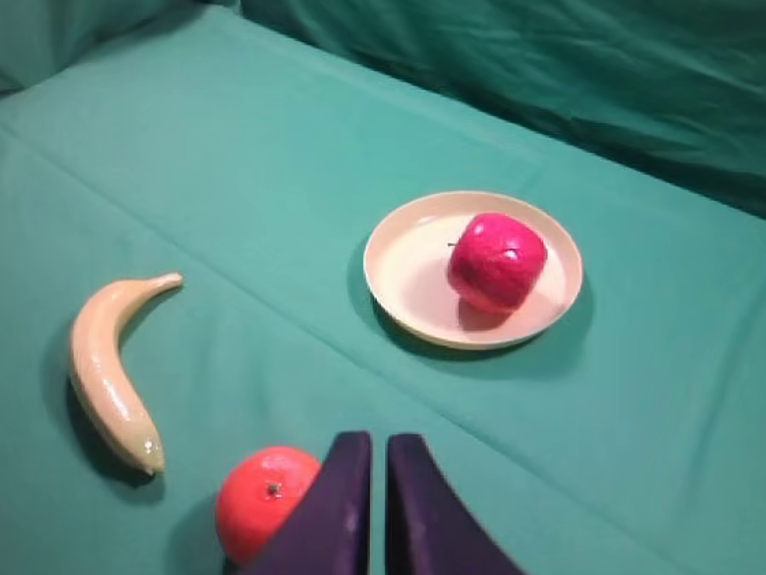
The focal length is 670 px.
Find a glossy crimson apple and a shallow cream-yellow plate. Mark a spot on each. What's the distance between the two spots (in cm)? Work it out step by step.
Glossy crimson apple: pixel (497, 261), depth ≈ 50.2 cm
Shallow cream-yellow plate: pixel (408, 268), depth ≈ 59.4 cm
Offset in the image plane ≈ 6.1 cm
Depth offset = 59.4 - 50.2 = 9.2 cm
Straight-line distance = √(offset in the image plane² + depth offset²) = √(6.1² + 9.2²) = 11.0 cm
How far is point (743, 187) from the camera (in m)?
0.66
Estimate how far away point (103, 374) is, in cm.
48.7
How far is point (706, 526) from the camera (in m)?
0.43
